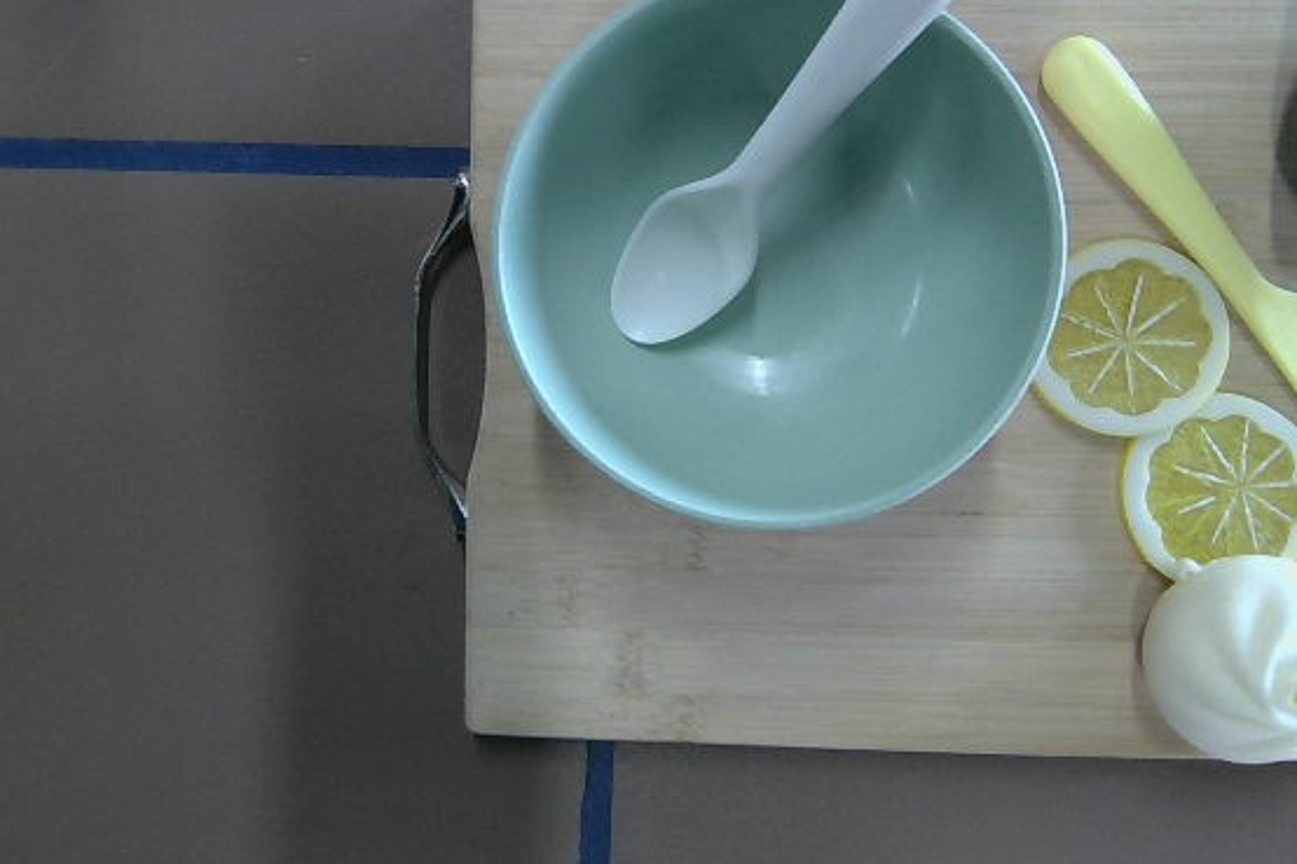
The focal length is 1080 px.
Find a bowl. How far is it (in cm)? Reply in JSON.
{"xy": [773, 235], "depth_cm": 31.0}
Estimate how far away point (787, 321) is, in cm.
31.0
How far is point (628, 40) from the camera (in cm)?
27.0
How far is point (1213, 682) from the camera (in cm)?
29.8
